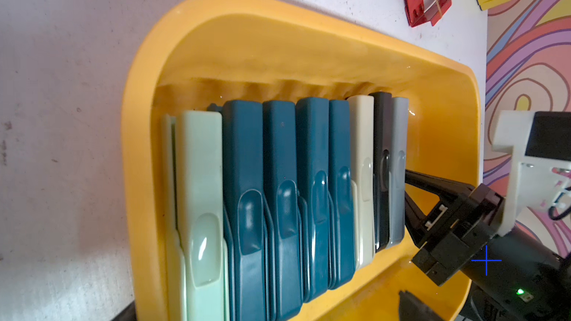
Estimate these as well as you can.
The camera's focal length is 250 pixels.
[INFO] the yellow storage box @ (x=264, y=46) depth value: 5 inches
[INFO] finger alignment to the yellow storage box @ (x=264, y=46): left: 0 inches, then up: 3 inches
